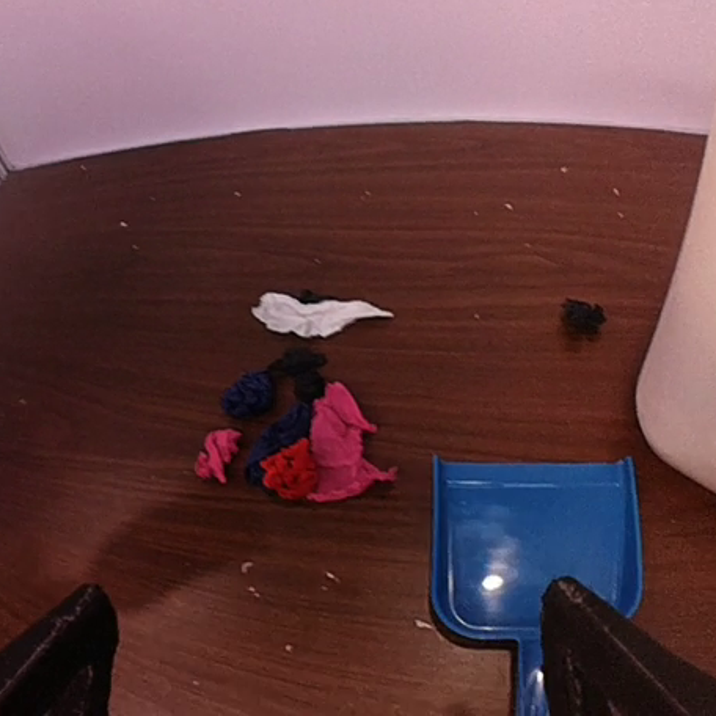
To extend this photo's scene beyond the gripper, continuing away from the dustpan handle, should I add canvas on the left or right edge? left
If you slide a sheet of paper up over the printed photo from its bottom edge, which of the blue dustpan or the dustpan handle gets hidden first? the dustpan handle
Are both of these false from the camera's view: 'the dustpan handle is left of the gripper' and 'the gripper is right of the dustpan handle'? yes
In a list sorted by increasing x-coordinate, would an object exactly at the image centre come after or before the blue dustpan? before
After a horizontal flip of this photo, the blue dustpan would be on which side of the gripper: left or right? left
